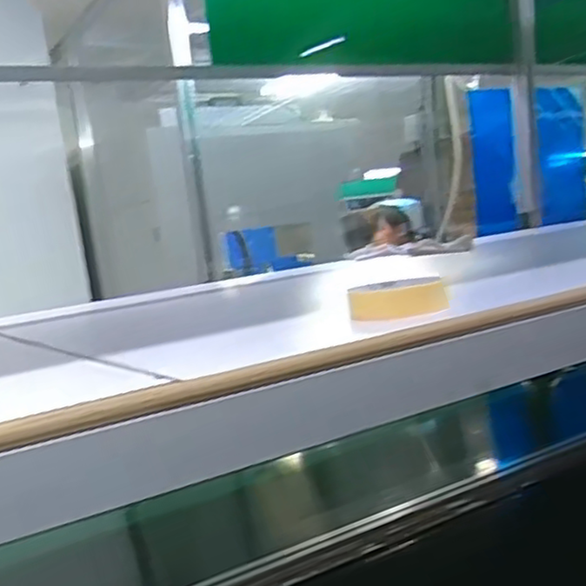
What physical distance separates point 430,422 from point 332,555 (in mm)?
1378

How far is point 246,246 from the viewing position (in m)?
2.817

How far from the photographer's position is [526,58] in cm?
185.7

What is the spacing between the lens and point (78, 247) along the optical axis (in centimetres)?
283.4

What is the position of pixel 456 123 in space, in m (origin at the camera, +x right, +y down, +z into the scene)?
(0.487, -0.507, 2.224)

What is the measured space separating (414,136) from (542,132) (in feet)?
1.631

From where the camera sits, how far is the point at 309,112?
2.856 meters

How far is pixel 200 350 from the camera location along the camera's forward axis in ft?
3.614

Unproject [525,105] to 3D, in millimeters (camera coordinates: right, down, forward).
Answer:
(601, -483, 1946)

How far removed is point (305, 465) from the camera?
2.571 metres

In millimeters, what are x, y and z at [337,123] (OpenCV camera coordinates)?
(156, -631, 2709)

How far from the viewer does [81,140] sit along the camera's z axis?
264.8 cm

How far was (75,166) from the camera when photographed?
266.2cm

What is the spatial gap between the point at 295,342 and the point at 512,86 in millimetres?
1248

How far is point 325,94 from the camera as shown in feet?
8.868
